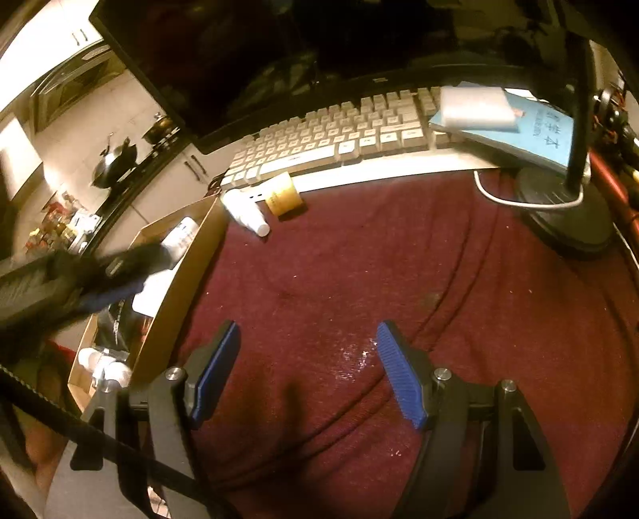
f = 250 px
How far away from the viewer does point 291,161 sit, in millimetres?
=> around 277 mm
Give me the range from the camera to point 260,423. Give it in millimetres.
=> around 130 mm
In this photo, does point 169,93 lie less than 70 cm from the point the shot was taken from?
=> yes
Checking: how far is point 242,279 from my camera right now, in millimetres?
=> around 223 mm
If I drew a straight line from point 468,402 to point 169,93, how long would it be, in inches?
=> around 20.3 in
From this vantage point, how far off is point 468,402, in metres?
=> around 0.056 m
